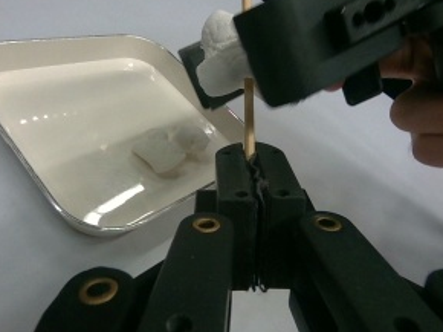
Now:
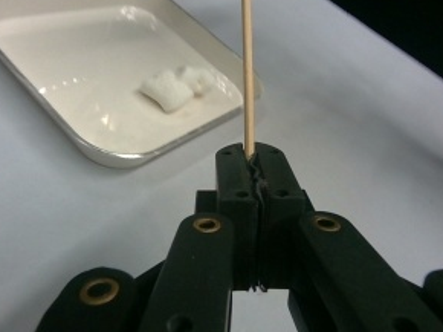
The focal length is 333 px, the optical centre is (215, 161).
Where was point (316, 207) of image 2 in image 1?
hidden
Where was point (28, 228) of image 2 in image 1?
out of view
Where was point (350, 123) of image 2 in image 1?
[348, 183]
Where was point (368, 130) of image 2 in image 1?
[367, 191]
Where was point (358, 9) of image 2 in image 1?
hidden
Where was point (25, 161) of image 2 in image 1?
[1, 230]
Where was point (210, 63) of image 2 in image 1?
[206, 119]
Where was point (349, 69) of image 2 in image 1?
[348, 124]
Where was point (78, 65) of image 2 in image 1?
[71, 121]
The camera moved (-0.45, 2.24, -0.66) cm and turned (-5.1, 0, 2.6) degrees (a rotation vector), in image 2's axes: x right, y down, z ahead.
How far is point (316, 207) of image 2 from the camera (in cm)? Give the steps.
In image 1: hidden, so can't triangulate
Depth by eye ≈ 21.6 cm
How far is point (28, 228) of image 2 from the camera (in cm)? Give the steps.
In image 1: out of view, so can't triangulate
Depth by eye ≈ 14.0 cm
